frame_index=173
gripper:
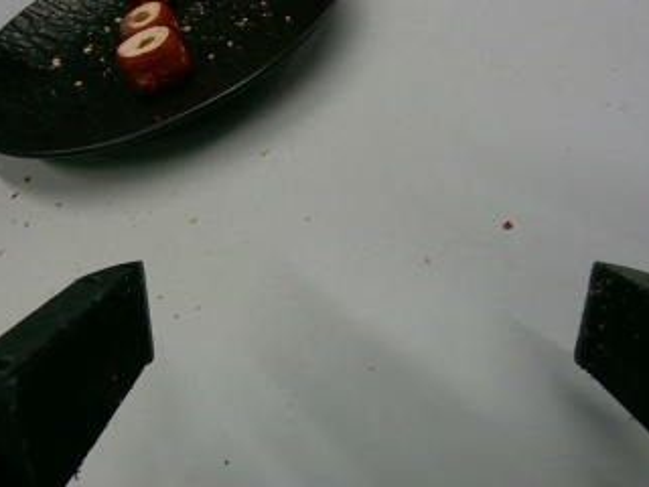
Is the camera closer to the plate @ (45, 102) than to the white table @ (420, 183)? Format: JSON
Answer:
{"answer": false}
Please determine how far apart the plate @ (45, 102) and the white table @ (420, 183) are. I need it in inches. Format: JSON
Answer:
{"answer_in": 7.6}
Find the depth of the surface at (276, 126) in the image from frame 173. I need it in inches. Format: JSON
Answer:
{"answer_in": 7.3}
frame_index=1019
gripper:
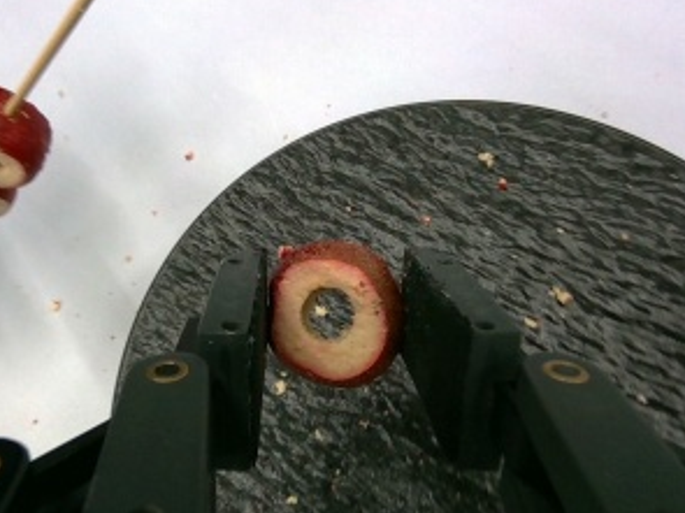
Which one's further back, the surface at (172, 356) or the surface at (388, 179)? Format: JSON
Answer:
{"answer": "surface at (388, 179)"}
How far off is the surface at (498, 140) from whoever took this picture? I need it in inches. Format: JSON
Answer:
{"answer_in": 7.0}
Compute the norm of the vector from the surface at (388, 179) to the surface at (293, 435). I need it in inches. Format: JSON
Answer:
{"answer_in": 3.7}
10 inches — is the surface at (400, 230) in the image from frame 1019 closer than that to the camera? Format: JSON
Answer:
{"answer": true}
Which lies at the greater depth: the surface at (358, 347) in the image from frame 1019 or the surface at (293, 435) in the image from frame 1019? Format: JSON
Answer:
{"answer": "surface at (293, 435) in the image from frame 1019"}
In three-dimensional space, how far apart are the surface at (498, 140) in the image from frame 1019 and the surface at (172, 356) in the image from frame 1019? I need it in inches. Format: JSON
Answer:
{"answer_in": 5.6}
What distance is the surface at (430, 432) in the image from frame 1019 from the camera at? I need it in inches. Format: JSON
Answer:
{"answer_in": 6.2}
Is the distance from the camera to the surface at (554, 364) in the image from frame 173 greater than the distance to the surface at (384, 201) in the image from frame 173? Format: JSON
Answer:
{"answer": false}
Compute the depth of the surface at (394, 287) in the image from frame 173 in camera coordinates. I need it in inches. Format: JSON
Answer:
{"answer_in": 5.1}
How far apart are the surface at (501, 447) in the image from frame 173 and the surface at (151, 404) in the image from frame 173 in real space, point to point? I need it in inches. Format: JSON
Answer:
{"answer_in": 3.7}
